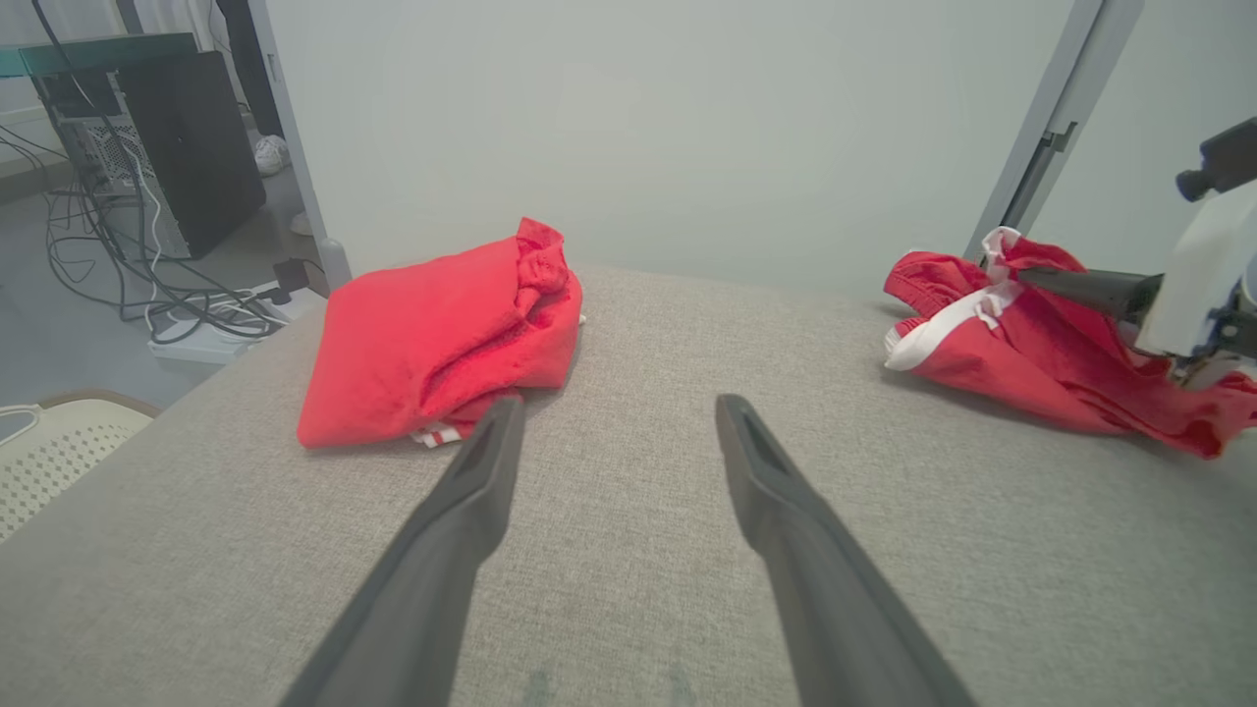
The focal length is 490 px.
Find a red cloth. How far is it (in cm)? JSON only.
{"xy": [452, 327], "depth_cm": 23.7}
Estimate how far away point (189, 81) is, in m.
1.20
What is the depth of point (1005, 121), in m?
0.56
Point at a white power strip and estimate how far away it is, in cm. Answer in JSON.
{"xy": [207, 347], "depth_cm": 94.2}
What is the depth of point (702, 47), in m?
0.57
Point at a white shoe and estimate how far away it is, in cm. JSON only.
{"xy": [272, 158], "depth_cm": 175.5}
